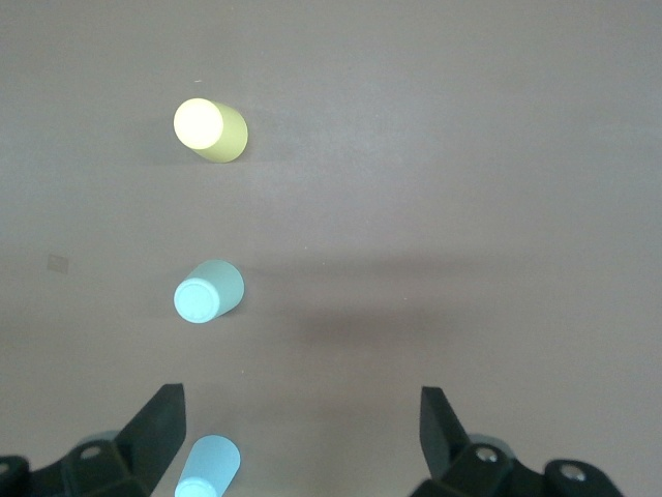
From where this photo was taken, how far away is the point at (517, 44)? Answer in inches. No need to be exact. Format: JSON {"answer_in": 20}
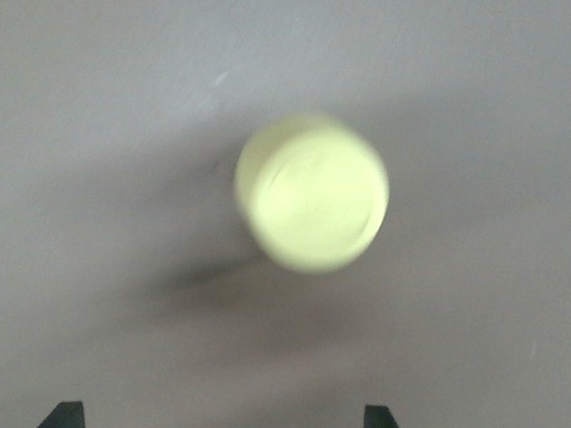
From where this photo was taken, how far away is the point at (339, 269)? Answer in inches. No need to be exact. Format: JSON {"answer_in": 11}
